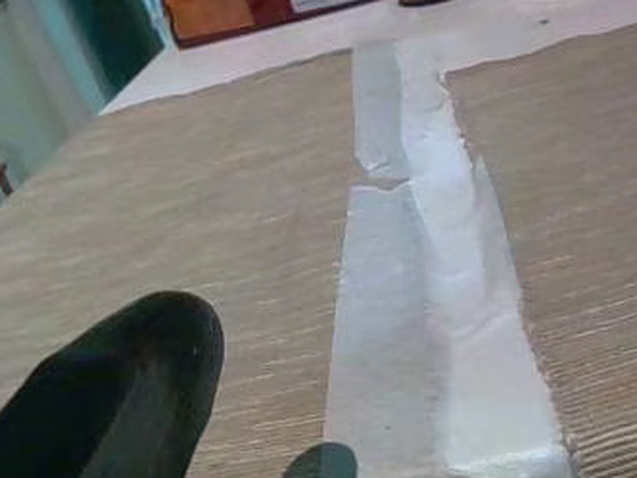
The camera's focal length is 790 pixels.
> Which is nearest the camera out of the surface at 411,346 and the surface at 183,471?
The surface at 183,471.
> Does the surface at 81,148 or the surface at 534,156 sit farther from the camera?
The surface at 81,148.
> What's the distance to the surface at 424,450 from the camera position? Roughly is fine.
Approximately 14 cm.
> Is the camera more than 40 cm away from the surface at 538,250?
No.
